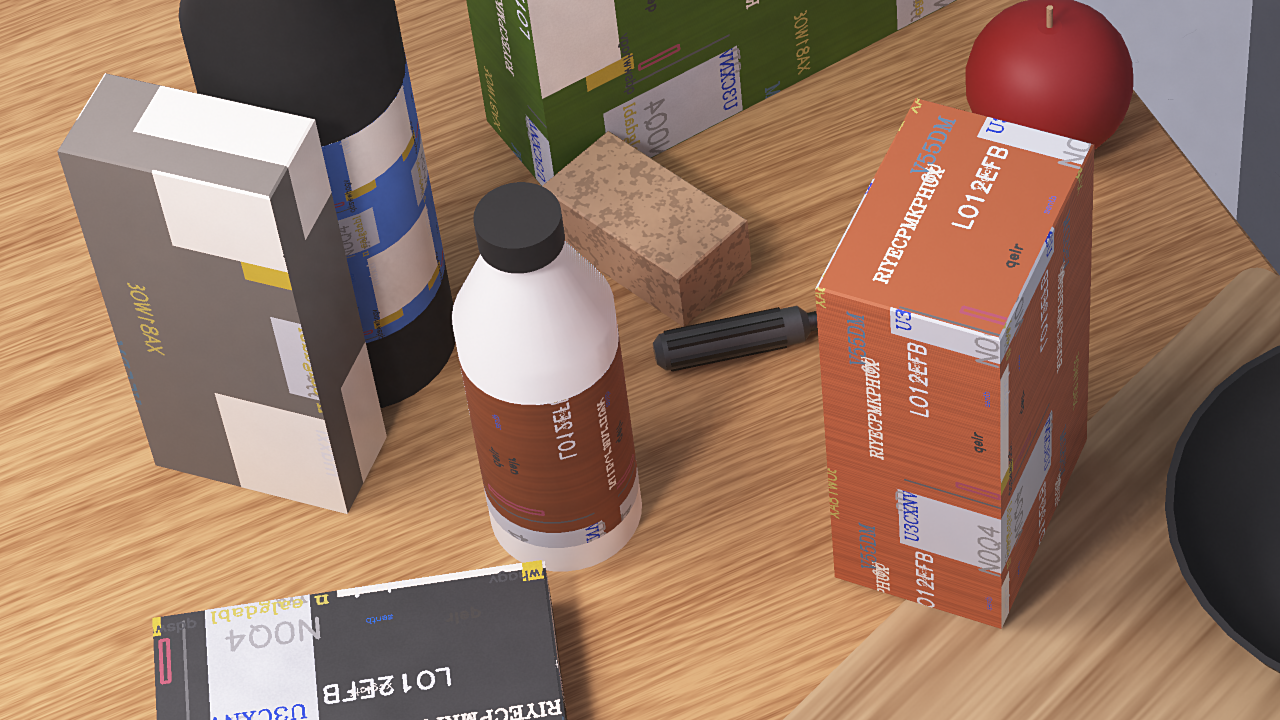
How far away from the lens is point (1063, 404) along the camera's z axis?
1.26 m

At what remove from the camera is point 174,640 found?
1.26m

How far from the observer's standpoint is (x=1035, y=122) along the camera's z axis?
4.494ft

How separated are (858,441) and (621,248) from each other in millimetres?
186

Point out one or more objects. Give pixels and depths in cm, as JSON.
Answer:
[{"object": "bottle", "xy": [545, 387], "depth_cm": 121.7}, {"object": "box", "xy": [650, 228], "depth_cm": 136.4}]

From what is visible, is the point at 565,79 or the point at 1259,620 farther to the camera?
the point at 565,79

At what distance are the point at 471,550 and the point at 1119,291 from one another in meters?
0.27

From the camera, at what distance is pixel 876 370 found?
1.18 metres

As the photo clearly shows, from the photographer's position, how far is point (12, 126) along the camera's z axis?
147.0 cm

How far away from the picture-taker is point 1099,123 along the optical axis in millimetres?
1374

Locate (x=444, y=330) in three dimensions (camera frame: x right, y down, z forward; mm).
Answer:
(-76, -11, 1358)

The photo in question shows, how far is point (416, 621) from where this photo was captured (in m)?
1.26

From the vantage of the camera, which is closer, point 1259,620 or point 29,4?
point 1259,620

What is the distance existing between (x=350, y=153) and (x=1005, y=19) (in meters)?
0.29

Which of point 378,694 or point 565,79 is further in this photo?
point 565,79

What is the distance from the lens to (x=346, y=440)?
1.31m

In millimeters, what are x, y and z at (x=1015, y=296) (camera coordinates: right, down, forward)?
(123, -21, 1150)

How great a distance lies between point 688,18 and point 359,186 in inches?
7.22
